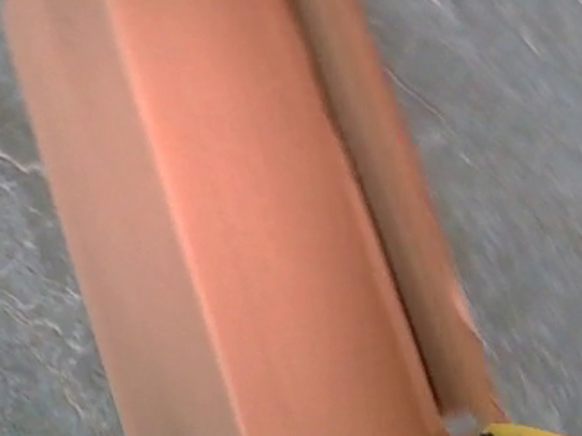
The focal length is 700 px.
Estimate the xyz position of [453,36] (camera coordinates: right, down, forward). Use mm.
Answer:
(66, -75, 294)

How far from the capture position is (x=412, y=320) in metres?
0.130

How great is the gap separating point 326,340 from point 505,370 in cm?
16.5

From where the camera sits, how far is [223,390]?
0.395 ft

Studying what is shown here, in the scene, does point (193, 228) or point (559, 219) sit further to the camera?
point (559, 219)

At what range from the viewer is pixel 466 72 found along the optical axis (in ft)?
0.959

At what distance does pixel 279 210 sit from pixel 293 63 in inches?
1.07

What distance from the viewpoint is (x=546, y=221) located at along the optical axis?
0.292 meters

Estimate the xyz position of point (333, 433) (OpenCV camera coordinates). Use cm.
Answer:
(0.7, 3.6, 12.2)

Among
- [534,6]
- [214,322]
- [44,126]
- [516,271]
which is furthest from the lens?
[534,6]

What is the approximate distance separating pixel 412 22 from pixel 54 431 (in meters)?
0.203

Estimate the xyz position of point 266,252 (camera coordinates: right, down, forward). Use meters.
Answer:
(-0.004, 0.006, 0.123)

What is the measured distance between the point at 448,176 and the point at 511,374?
77 mm

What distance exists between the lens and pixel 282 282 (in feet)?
0.403

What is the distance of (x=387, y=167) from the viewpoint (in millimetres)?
127

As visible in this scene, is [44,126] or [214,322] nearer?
[214,322]

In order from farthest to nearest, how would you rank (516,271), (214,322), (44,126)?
(516,271)
(44,126)
(214,322)

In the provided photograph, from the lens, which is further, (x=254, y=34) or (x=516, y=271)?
(x=516, y=271)

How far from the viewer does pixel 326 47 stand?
0.419ft

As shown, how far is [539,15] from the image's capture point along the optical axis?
12.48 inches

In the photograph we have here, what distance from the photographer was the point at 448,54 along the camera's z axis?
291 millimetres
